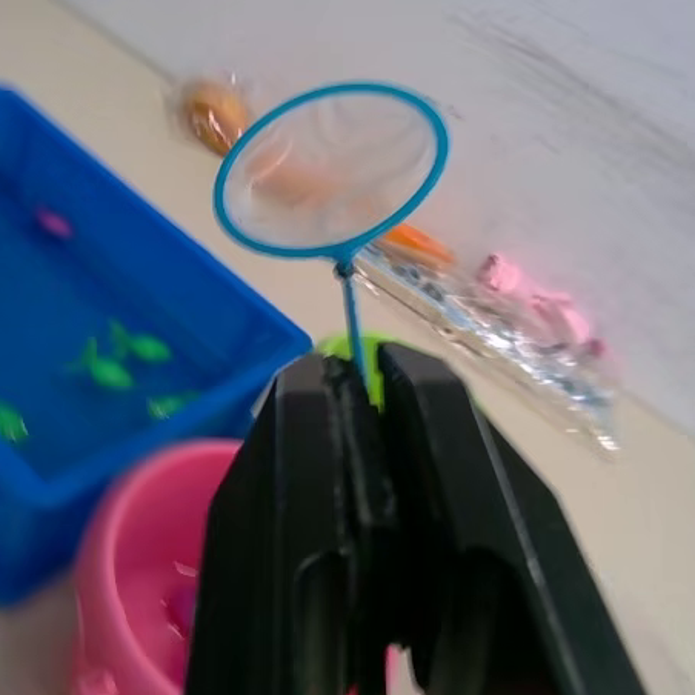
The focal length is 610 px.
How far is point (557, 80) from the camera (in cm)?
62.8
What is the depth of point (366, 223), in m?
0.178
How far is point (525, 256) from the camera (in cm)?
71.7
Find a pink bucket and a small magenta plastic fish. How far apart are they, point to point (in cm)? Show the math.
Pink bucket: pixel (111, 677), depth ≈ 18.5 cm
Small magenta plastic fish: pixel (106, 372), depth ≈ 33.3 cm
Offset in the image plane ≈ 10.2 cm
Depth offset = 33.3 - 18.5 = 14.8 cm
Straight-line distance = sqrt(offset in the image plane^2 + depth offset^2) = sqrt(10.2^2 + 14.8^2) = 18.0 cm
